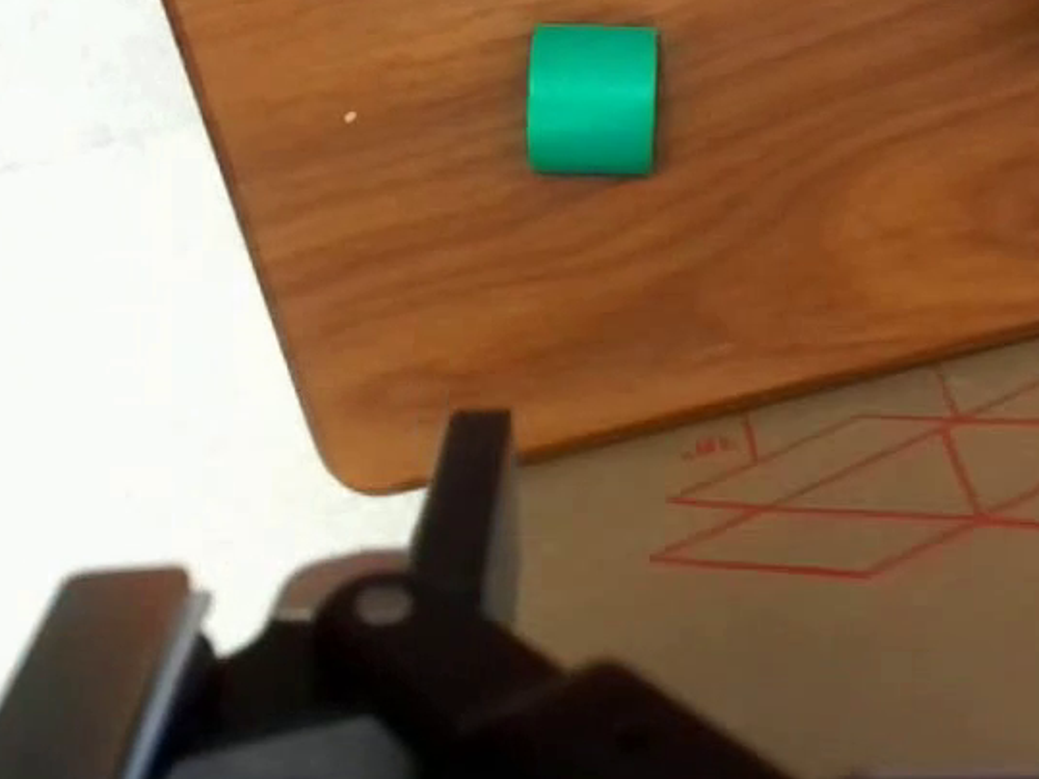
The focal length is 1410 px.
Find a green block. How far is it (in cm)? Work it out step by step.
Location: (592, 62)
Endpoints: (592, 26), (592, 174)
Apparent size = 174 - 26 = 148 px
Physical size ≈ 3.4 cm
Distance from the camera = focal length × physical size / apparent size = 1410 × 3.4 / 148 = 32.4 cm
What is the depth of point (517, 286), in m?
0.35
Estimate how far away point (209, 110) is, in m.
0.35
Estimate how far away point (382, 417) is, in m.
0.36
